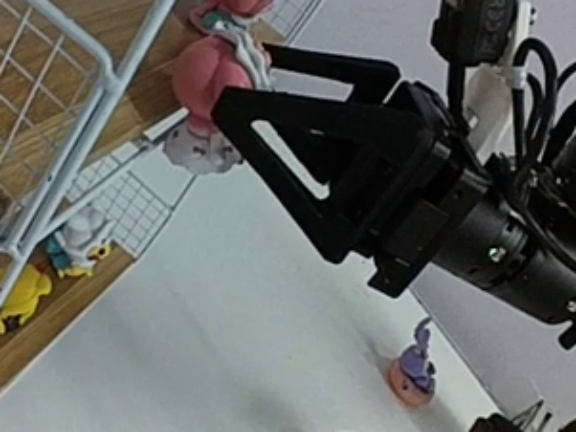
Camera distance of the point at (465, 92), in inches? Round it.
Approx. 10 in.
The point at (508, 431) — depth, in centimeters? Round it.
Approx. 9 cm.
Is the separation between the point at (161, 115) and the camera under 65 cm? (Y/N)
Y.
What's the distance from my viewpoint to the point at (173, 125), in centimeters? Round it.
Approx. 29 cm.
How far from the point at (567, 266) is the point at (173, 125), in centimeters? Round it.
Approx. 20 cm.
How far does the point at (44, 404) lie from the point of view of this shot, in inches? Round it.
Approx. 17 in.
